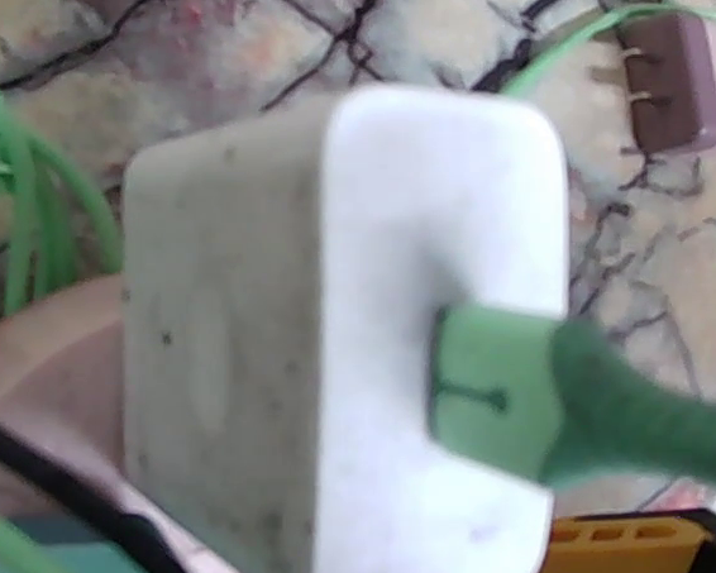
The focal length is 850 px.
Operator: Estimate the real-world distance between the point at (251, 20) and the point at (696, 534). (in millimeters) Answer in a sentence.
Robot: I'd say 152 millimeters.
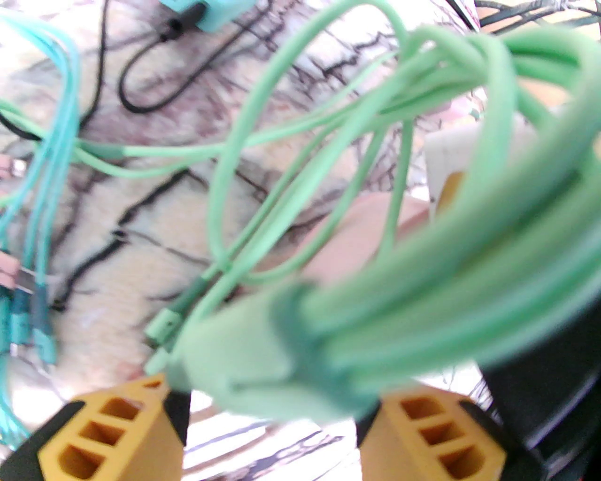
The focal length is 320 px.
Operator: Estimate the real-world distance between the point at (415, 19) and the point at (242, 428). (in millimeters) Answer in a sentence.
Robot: I'd say 326 millimeters.
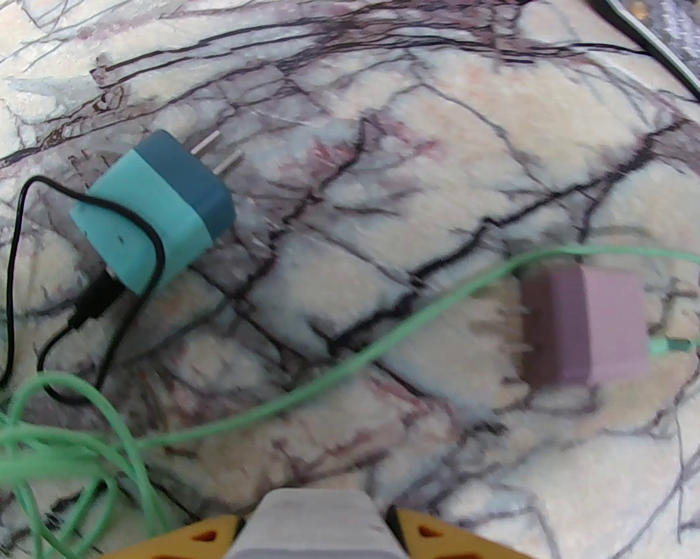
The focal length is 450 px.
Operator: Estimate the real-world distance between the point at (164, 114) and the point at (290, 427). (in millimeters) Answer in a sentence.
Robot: I'd say 137 millimeters.
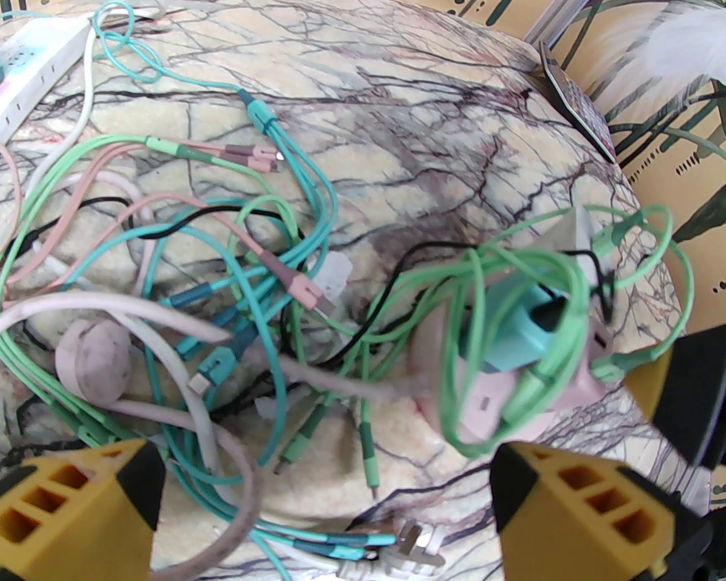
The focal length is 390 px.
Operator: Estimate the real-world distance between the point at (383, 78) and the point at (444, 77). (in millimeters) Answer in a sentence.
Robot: I'd say 81 millimeters.
